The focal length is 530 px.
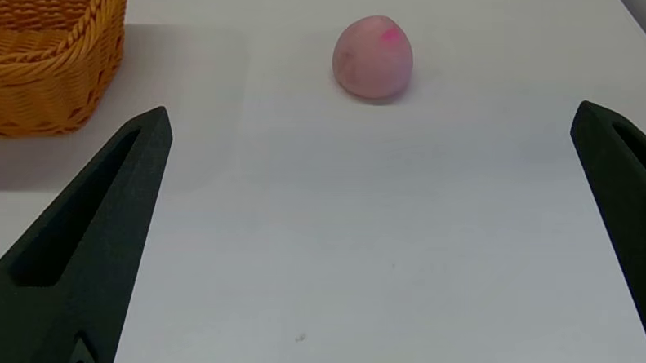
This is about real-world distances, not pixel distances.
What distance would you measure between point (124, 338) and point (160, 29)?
0.955ft

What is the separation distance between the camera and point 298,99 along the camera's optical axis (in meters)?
0.388

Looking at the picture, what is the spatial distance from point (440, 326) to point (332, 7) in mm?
323

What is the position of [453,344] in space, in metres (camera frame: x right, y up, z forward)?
(0.063, -0.078, 0.259)

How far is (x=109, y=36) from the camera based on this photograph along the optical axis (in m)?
0.368

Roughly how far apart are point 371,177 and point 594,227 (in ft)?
0.435

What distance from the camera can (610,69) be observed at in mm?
412

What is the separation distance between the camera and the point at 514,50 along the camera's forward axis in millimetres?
431

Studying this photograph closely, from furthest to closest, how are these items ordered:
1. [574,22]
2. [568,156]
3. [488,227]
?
[574,22] > [568,156] > [488,227]

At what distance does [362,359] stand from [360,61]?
20.5 centimetres

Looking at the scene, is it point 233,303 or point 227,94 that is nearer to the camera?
point 233,303

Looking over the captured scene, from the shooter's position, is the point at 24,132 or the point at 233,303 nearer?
the point at 233,303

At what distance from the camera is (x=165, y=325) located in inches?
10.47

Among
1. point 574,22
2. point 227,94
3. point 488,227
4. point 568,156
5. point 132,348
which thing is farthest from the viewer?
point 574,22

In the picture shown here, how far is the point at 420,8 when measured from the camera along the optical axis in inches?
18.93

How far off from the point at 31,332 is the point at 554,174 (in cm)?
32.5

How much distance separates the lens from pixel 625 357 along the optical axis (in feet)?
0.831

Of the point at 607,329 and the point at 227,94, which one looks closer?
the point at 607,329

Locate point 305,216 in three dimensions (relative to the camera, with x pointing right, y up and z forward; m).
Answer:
(-0.010, -0.020, 0.313)

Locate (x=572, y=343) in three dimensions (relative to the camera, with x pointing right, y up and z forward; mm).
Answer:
(120, -78, 258)

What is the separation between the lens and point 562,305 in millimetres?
273

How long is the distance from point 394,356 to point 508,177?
142 millimetres

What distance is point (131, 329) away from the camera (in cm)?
26.4
